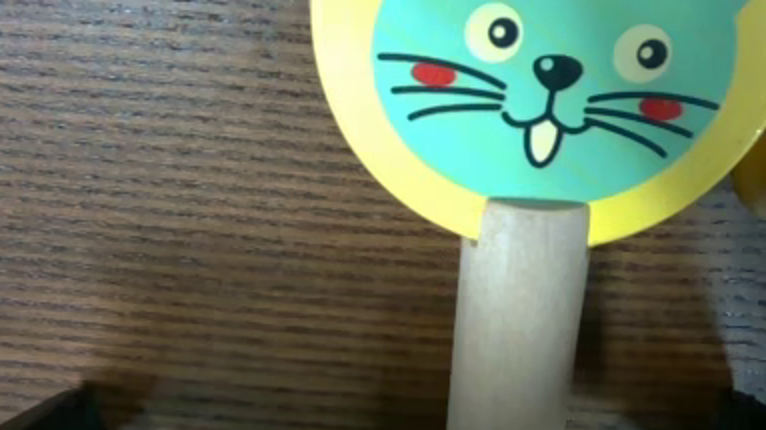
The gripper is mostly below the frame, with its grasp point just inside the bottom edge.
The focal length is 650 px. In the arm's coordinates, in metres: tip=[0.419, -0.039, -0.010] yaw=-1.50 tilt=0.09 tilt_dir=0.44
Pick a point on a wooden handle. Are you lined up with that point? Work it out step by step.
Wooden handle: at (523, 265)
Going straight down, the gripper lands at: (401, 410)
Error right in the image ≈ 0.014 m
Error up in the image ≈ 0.032 m
Image right, in the arm's axes = (cos(yaw), sin(yaw)) = (cos(-1.50), sin(-1.50)) = (0.071, -0.997)
Image up, in the arm's axes = (-sin(yaw), cos(yaw)) = (0.997, 0.071)
Move = error right × image right + error up × image up = 0.014 × (0.071, -0.997) + 0.032 × (0.997, 0.071) = (0.033, -0.012) m
Target = tip + move = (0.419, -0.039) + (0.033, -0.012) = (0.452, -0.051) m
Length of the move = √(0.033² + (-0.012)²) = 0.035 m
Lined up (within 0.02 m)? 0.035 ≥ 0.02, so no
